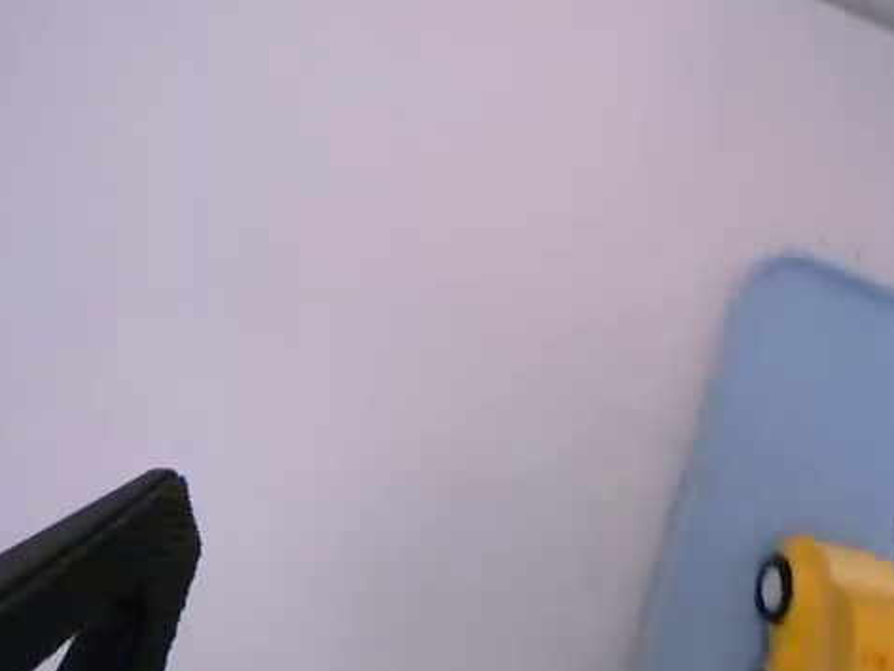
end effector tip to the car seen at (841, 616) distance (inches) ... 10
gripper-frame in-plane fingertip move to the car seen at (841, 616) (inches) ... right by 5, down by 7
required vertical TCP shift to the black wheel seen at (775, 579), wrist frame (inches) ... down by 8
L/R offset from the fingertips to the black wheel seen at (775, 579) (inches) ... right by 4
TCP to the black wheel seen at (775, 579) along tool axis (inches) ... 6
